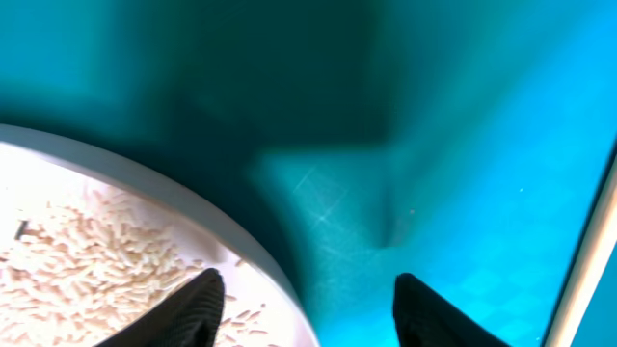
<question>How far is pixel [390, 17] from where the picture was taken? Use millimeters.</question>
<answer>Around 73 mm.</answer>
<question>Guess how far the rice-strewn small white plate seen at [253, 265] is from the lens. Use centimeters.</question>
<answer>About 8.4 cm from the camera.</answer>
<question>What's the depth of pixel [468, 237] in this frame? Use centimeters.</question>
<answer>Estimated at 10.9 cm.</answer>
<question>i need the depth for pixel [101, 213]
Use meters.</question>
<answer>0.087 m from the camera.</answer>
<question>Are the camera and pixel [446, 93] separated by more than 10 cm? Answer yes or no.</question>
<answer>No.</answer>
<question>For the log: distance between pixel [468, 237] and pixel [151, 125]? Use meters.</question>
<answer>Best guess: 0.106 m.</answer>
